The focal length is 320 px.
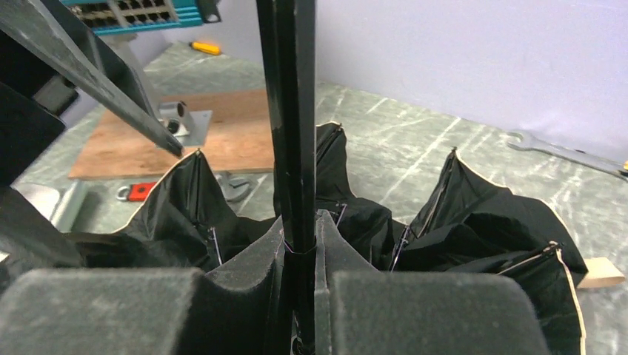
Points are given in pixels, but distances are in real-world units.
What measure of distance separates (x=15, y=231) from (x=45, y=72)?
86mm

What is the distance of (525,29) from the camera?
17.93 inches

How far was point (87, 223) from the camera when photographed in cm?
57.6

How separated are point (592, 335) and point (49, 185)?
930 mm

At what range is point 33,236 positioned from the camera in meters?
0.11

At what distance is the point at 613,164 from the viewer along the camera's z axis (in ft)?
1.70

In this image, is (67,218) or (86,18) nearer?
(86,18)

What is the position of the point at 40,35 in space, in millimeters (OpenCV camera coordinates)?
(-95, -48, 108)

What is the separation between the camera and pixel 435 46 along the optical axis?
54.3 centimetres

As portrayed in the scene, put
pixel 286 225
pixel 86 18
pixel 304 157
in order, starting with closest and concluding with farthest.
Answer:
pixel 304 157, pixel 286 225, pixel 86 18

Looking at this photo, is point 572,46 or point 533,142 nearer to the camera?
point 572,46

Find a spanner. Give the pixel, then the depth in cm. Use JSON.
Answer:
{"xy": [563, 152], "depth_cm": 54.2}

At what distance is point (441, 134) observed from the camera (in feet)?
1.97

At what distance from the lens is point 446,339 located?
0.03 m

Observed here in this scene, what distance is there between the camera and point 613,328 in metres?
0.40

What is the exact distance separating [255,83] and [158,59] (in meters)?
0.32

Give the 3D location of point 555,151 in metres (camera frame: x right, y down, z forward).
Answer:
(0.405, -0.043, 0.546)

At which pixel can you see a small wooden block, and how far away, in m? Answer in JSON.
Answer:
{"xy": [601, 271], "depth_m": 0.416}

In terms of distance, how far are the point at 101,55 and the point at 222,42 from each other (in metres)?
0.73
